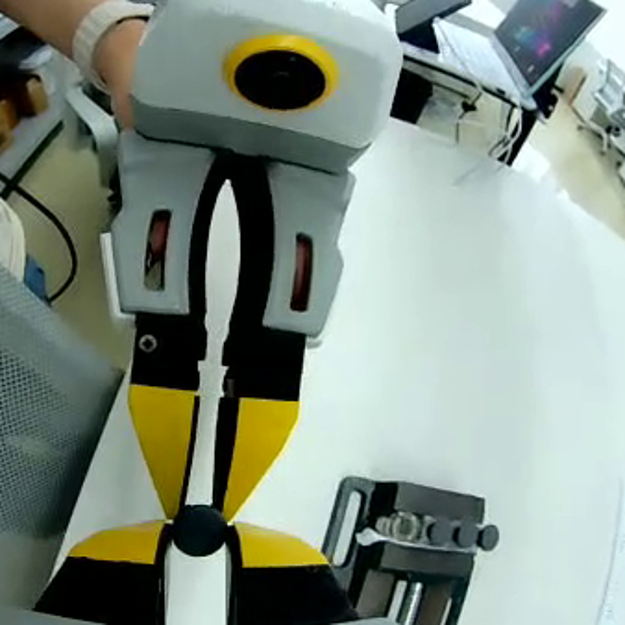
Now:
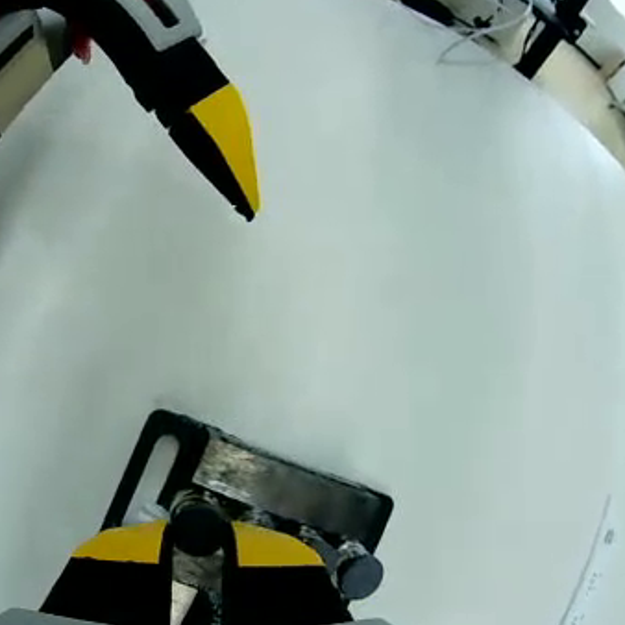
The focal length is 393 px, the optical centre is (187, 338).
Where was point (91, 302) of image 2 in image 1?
hidden
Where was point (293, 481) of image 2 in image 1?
[441, 495]
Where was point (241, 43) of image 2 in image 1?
hidden
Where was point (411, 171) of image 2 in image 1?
[456, 287]
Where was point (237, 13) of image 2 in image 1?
hidden
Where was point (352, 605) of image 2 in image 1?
[470, 578]
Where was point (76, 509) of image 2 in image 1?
hidden
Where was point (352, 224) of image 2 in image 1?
[429, 335]
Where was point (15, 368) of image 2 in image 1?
hidden
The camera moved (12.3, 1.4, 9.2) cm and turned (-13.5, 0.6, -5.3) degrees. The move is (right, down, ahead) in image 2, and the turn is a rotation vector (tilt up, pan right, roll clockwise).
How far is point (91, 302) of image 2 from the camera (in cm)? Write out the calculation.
In image 1: hidden, so can't triangulate
Estimated depth ≈ 20.8 cm
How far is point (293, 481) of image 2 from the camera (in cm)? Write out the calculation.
In image 1: (441, 495)
Lens distortion: too large to triangulate
Estimated depth ≈ 14.5 cm
